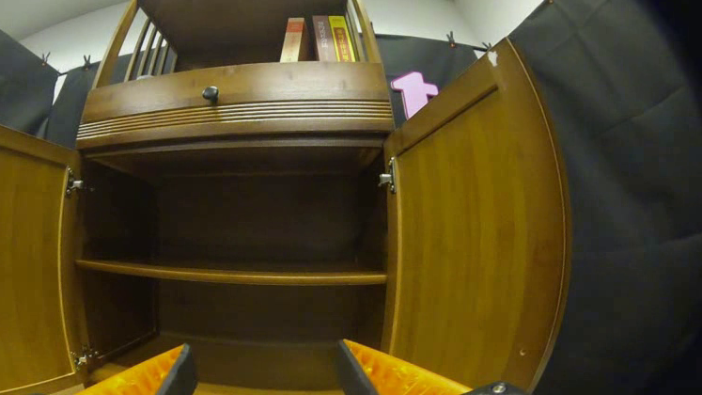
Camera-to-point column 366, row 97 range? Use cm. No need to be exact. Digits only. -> 45
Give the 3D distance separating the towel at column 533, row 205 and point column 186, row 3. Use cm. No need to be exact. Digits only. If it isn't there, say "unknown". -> unknown
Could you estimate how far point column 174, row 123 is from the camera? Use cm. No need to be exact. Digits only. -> 40
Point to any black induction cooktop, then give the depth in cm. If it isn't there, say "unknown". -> unknown
